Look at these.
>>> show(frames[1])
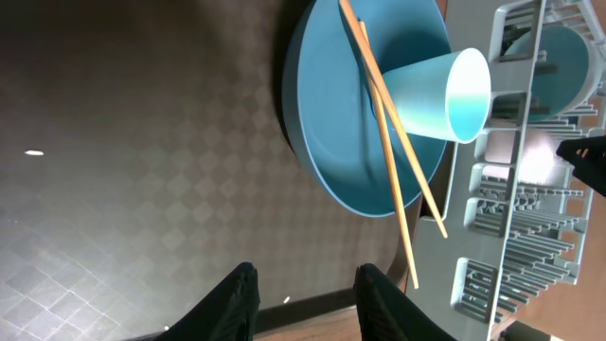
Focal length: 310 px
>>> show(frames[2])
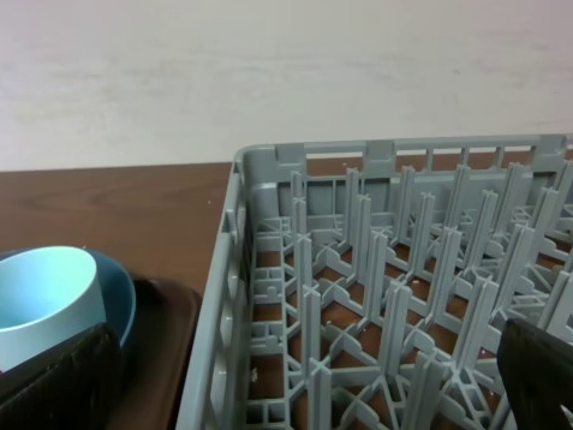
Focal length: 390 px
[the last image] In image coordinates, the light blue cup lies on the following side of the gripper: left.
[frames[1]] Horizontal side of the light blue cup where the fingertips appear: left
